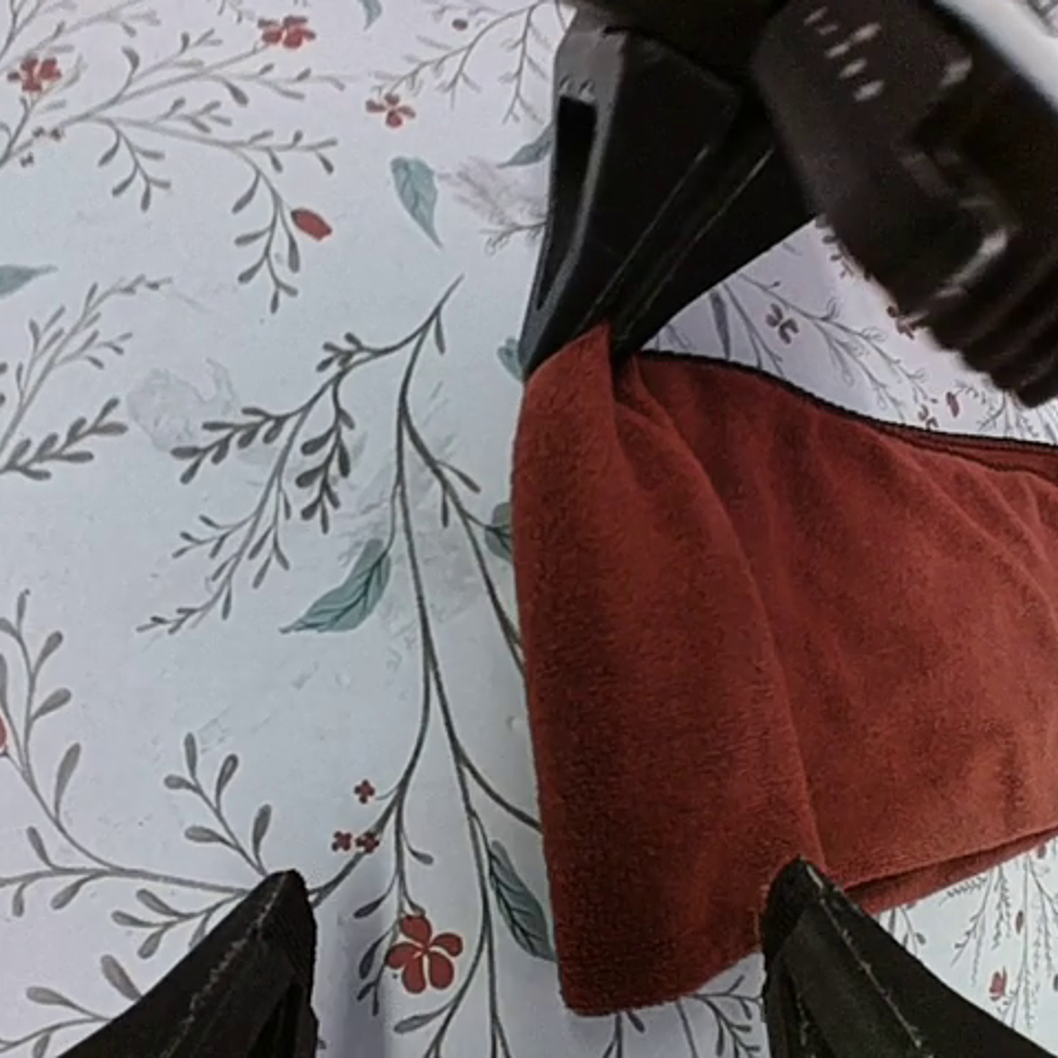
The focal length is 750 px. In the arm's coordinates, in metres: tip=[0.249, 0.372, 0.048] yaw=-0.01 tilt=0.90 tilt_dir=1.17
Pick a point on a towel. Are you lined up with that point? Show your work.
Towel: at (818, 629)
Where the gripper would land if lowered straight down: (437, 878)
Gap right in the image ≈ 0.094 m
Gap up in the image ≈ 0.053 m
Image right, in the arm's axes = (cos(yaw), sin(yaw)) = (cos(-0.01), sin(-0.01)) = (1.000, -0.010)
Image up, in the arm's axes = (-sin(yaw), cos(yaw)) = (0.010, 1.000)
Move = gap right · image right + gap up · image up = 0.094 · (1.000, -0.010) + 0.053 · (0.010, 1.000) = (0.095, 0.052) m
New position = tip + move = (0.249, 0.372) + (0.095, 0.052) = (0.344, 0.424) m
Distance to move = √(0.095² + 0.052²) = 0.108 m
Lined up (within 0.02 m)? 0.108 ≥ 0.02, so no
